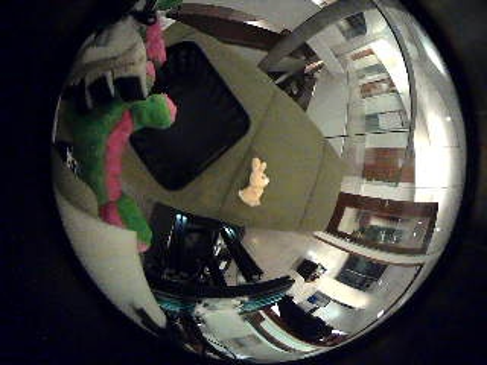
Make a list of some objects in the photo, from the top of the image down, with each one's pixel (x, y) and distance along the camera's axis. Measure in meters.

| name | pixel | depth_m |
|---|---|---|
| black plastic tray | [210, 119] | 0.398 |
| yellow bunny toy | [251, 195] | 0.425 |

